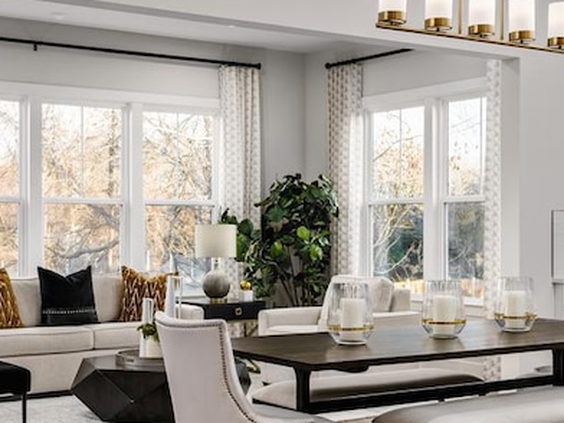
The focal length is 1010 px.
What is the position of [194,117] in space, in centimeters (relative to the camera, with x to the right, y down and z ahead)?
(-80, -87, 933)

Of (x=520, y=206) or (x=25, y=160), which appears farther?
(x=25, y=160)

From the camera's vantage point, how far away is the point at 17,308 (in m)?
7.54

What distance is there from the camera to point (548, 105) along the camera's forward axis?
693 centimetres

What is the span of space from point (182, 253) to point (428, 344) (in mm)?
5204

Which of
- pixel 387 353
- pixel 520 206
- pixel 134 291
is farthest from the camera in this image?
pixel 134 291

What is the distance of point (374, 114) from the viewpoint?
30.2 ft

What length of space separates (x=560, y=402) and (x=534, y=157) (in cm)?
292

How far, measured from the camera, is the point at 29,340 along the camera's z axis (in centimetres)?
712

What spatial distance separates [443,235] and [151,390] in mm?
3311

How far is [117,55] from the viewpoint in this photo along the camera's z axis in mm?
8696

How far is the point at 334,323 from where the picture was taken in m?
4.14

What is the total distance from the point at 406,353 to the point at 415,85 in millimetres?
5037

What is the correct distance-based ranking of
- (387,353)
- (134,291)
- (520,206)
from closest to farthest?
(387,353) → (520,206) → (134,291)

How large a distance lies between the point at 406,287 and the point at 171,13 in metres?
4.33

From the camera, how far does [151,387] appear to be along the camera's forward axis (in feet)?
19.7

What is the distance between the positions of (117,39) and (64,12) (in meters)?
0.85

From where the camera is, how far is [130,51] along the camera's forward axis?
8.75m

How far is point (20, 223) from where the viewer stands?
8345mm

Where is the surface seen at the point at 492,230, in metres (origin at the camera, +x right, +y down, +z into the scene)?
(1.59, 0.15, 7.70)

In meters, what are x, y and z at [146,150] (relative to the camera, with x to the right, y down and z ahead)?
(-1.21, -0.55, 9.00)

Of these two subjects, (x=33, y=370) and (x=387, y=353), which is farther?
(x=33, y=370)

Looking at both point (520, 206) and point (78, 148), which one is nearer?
point (520, 206)
